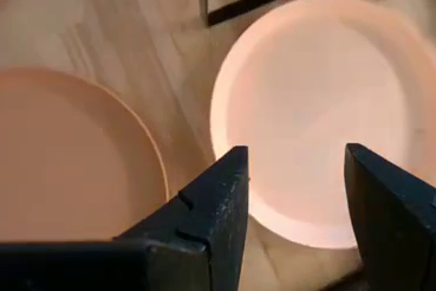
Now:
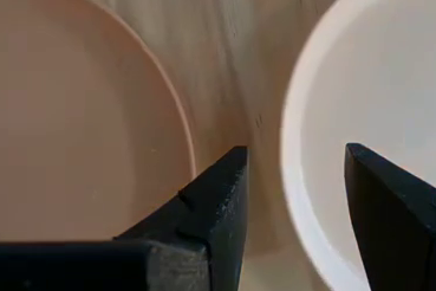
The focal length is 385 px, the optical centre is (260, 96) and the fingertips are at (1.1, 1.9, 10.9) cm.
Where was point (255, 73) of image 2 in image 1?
[192, 104]
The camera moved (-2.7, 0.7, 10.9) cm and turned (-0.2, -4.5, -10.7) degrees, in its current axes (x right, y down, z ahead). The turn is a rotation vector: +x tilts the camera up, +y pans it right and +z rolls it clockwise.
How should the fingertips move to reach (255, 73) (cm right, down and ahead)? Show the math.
Match in image 1: (192, 104)
Lens distortion: small
Corrected for the turn = (192, 104) rotated by (0.2, 4.5, 10.7) degrees = (222, 93)
Shift in x = 222 - 255 = -33 px
Pixels from centre = 222 - 260 = -38 px
Depth = (focal length * move right - pixels from centre * move ahead) / shift = (385 * (-2.7) - (-38) * 10.9) / (-33) = (-1039.5 - (-414.2)) / (-33) = -625.3 / (-33) = 18.9 cm
Right of the camera = (x - centre x) * depth / focal length = (255 - 260) * 18.9 / 385 = -0.2 cm
Down from the camera = (y - centre y) * depth / focal length = (73 - 96) * 18.9 / 385 = -1.1 cm
From the fingertips = (right, down, depth) - fingertips = (-0.2, -1.1, 18.9) - (1.1, 1.9, 10.9) = (-1.3, -3.0, 8.0) cm
Between the fingers? no
